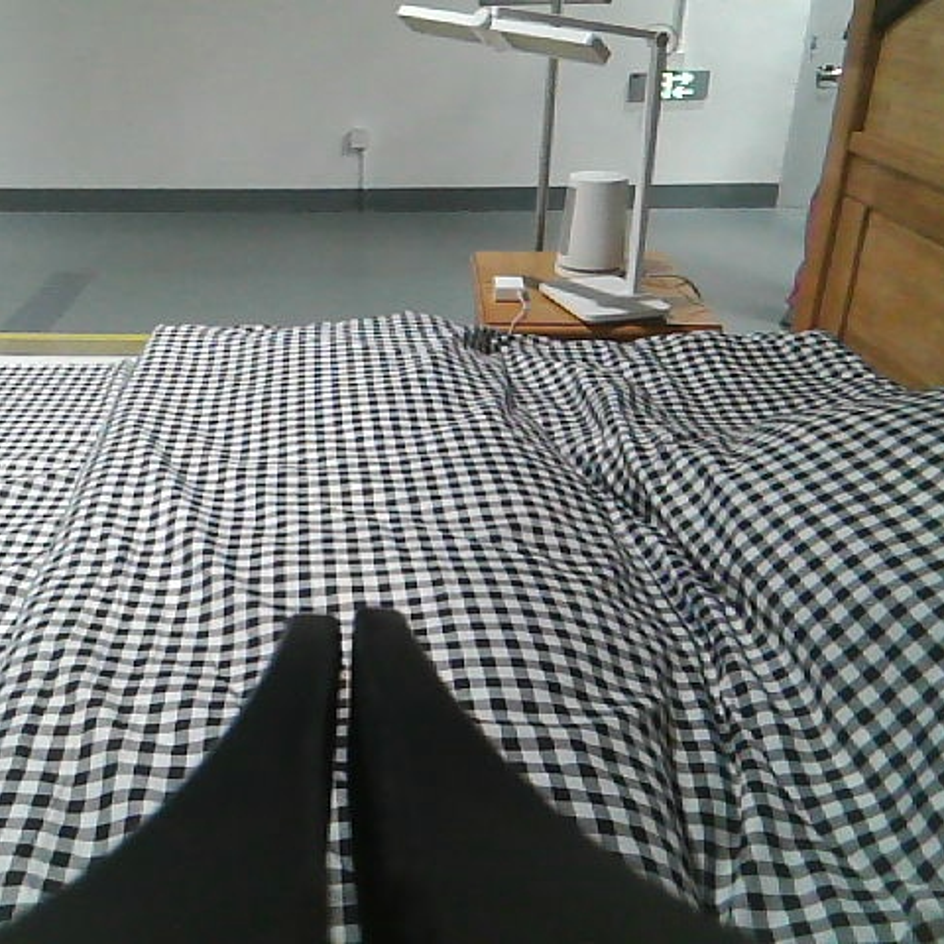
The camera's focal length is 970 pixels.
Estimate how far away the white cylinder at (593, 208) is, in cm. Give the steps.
True span: about 18.4 cm
Endpoints: (590, 271), (596, 171)
Apparent span = sqrt((596 - 590)^2 + (271 - 171)^2) = 100 px
Depth = focal length * true span / apparent span = 970 * 18.4 / 100 = 178.5 cm
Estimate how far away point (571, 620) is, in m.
0.74
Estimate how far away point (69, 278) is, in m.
3.76
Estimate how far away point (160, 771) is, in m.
0.60
